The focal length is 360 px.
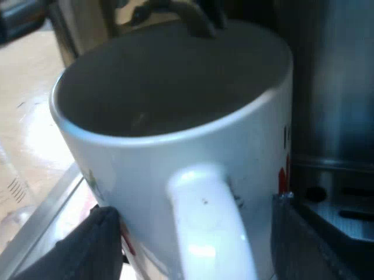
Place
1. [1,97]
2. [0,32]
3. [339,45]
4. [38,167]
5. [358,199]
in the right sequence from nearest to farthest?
1. [0,32]
2. [339,45]
3. [358,199]
4. [38,167]
5. [1,97]

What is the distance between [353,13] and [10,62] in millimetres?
537

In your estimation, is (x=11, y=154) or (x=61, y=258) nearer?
(x=61, y=258)

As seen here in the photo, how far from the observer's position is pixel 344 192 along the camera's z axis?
19.2 centimetres

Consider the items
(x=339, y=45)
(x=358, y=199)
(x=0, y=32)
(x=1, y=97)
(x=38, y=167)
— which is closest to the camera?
(x=0, y=32)

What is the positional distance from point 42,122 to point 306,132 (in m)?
0.313

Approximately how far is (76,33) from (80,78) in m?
0.060

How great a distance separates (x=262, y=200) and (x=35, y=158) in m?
0.297

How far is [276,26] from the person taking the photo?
0.512 ft

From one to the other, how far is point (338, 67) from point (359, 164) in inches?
2.40

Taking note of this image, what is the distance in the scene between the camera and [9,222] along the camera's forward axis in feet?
0.854

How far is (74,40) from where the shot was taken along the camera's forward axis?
189 millimetres

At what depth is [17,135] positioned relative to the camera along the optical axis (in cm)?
39.3

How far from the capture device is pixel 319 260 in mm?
84

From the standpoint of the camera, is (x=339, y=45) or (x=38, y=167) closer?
(x=339, y=45)

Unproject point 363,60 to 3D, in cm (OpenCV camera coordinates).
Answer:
(7.4, -3.7, 15.6)

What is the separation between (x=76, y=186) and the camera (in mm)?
238

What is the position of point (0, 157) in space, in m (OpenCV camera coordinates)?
(-0.194, 0.012, 0.365)

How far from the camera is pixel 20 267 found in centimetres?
19.5

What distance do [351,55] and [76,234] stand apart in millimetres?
133

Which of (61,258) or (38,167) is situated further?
(38,167)

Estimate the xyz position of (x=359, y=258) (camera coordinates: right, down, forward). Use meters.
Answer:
(0.035, 0.024, 0.075)

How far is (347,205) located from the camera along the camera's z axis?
18.6 centimetres
